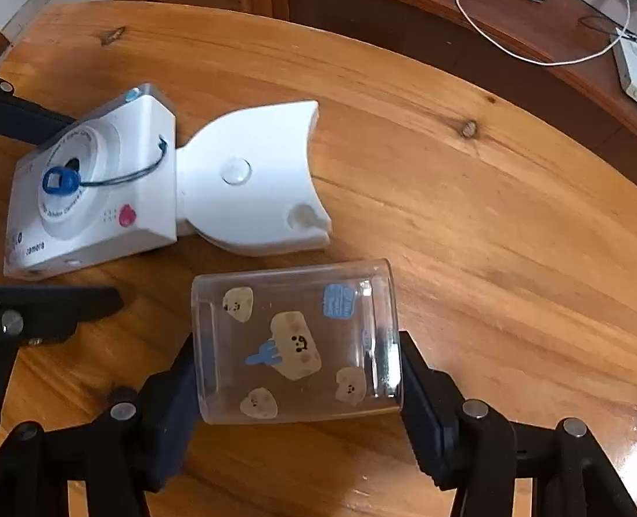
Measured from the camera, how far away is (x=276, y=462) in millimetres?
114

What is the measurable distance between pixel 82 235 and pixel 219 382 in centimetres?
6.4

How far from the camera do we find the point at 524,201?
0.448 ft

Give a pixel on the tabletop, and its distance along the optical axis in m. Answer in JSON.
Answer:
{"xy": [499, 243], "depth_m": 0.132}

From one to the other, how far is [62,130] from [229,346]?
123 mm

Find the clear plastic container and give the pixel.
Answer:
(295, 342)

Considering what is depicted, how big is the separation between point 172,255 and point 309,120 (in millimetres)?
72

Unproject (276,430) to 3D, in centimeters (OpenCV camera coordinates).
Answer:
(-1.4, 6.1, 11.7)

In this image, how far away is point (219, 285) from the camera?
98mm

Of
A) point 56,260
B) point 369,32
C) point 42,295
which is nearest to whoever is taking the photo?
point 42,295

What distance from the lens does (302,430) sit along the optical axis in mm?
117

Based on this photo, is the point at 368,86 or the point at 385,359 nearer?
the point at 385,359

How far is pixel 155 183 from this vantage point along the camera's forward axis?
0.098 metres

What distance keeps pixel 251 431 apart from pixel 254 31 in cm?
18.1

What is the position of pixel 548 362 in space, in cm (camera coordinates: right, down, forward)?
(9.6, 4.4, 12.3)

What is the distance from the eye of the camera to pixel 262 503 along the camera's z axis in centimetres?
11.0

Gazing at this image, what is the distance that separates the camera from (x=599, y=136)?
1.984ft

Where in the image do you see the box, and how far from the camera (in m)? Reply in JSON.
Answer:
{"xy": [92, 191], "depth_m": 0.095}

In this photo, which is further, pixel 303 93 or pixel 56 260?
pixel 303 93

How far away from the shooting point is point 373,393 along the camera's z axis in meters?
0.091
